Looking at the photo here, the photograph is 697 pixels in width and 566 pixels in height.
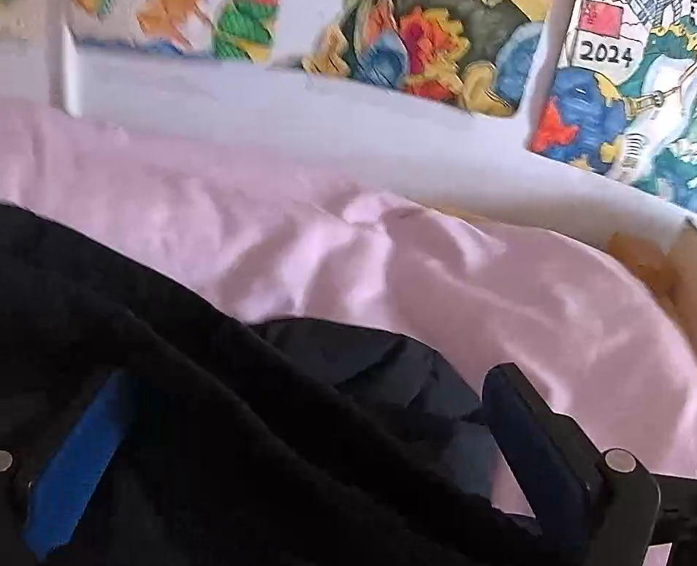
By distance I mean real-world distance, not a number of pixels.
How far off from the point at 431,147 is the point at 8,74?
0.57 meters

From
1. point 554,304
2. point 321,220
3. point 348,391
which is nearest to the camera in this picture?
point 348,391

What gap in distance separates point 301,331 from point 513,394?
130mm

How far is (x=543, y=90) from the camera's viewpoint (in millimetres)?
387

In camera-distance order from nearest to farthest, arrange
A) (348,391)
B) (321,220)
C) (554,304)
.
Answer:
(348,391), (554,304), (321,220)

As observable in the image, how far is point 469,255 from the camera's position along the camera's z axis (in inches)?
14.23

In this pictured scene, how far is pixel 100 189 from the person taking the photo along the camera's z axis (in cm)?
31.0

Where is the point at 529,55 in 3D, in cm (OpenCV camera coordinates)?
(17.9, -21.2, 36.8)

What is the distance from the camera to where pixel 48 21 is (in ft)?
1.27

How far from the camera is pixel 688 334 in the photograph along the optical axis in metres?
0.35

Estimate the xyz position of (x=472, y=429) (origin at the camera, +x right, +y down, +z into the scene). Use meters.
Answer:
(0.056, 0.066, 0.191)

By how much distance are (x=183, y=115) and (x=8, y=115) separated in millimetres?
202

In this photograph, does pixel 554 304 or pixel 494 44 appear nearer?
pixel 554 304

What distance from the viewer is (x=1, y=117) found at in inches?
13.35

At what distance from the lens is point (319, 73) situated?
411 millimetres

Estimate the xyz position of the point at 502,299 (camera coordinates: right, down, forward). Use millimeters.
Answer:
(113, 13, 318)

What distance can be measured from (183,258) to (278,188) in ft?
0.36

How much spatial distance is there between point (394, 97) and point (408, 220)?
0.13 metres

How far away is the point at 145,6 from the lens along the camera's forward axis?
1.205 ft

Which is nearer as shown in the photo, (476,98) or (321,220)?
(321,220)

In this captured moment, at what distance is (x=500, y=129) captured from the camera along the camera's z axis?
418mm

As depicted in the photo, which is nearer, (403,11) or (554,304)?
(554,304)

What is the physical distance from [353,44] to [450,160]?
0.15 meters
